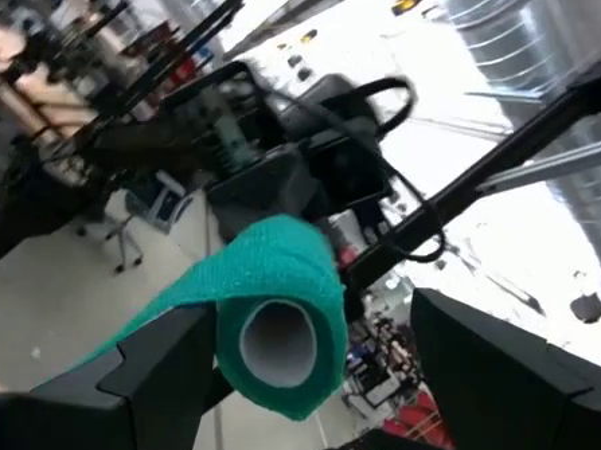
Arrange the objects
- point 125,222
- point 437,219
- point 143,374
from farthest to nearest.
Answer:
point 125,222, point 437,219, point 143,374

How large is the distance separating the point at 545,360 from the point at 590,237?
3.31 metres

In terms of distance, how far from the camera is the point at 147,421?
59 mm

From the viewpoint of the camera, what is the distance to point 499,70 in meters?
2.38

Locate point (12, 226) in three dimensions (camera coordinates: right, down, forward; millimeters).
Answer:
(-331, 1, 475)

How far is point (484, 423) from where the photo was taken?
0.244 ft

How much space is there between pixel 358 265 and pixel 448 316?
50.6 centimetres

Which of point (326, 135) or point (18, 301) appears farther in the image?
point (18, 301)

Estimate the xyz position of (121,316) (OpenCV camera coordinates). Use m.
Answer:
(-1.198, 0.612, 2.817)

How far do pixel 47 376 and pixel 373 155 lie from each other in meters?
2.17

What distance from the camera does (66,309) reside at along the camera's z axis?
2372 mm

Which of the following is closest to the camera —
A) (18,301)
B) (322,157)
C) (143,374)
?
(143,374)

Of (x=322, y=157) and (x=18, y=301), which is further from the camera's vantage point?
(x=18, y=301)

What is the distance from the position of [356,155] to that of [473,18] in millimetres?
2294

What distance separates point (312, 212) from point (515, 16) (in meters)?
2.33

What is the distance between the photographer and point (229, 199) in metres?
0.25

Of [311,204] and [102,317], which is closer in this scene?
[311,204]

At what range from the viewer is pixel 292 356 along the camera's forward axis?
0.388 feet

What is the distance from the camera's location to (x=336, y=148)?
0.31 metres

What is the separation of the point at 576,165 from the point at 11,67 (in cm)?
197.6

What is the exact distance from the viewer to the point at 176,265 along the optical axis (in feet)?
14.22

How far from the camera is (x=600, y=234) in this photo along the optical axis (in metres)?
2.80

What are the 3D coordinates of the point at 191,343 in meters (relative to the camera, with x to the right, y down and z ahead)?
(-0.020, 0.022, 0.080)
